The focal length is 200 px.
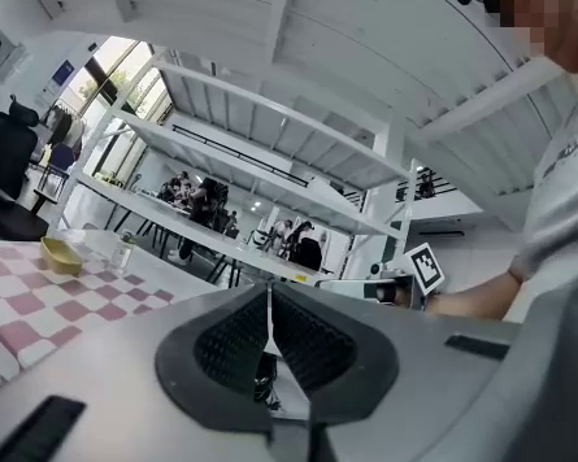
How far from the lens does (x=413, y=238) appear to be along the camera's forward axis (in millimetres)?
4937

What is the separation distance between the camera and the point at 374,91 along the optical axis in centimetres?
166.9

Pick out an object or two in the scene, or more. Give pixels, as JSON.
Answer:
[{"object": "bowl", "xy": [59, 253]}]

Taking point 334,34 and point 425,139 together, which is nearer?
point 334,34

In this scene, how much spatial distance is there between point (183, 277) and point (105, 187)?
734mm

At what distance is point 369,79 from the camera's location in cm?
154.4

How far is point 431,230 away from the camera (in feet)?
14.68

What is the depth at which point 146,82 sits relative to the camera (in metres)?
4.11

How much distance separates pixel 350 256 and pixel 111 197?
5.850 feet

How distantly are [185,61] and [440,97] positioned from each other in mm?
6271

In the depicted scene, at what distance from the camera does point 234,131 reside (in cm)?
148.9

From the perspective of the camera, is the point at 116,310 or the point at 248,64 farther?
the point at 248,64

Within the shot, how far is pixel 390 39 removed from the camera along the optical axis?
1.06 meters

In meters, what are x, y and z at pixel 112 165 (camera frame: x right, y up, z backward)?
(-5.565, 1.831, -4.535)

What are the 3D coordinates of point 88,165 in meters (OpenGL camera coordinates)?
(-5.530, 1.544, -3.641)

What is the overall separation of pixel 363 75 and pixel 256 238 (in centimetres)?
572.4

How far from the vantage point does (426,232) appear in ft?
15.23

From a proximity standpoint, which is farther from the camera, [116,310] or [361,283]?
[116,310]
